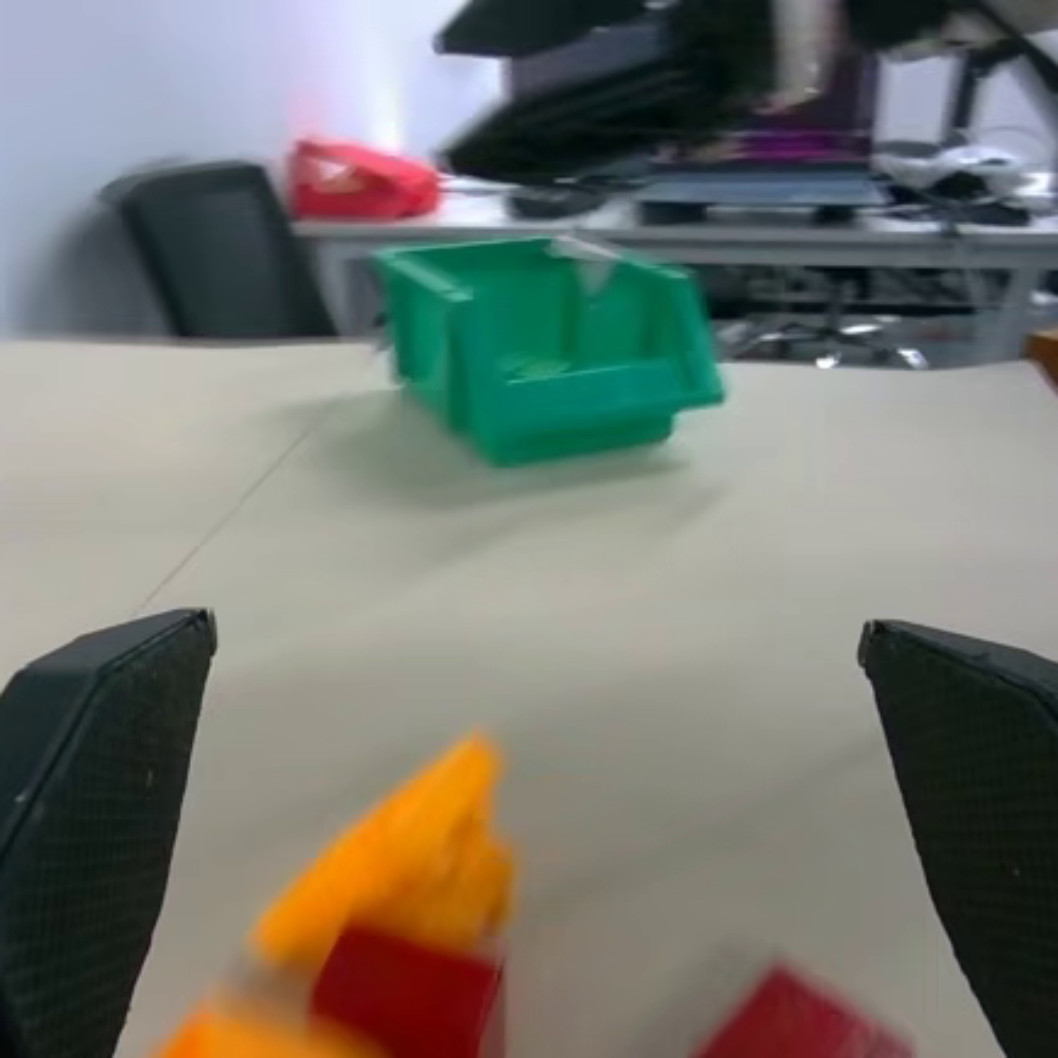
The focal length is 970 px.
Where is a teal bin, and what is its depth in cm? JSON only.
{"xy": [547, 354], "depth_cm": 65.8}
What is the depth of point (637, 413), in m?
0.526
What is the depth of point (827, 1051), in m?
0.190
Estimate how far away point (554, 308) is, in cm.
64.6
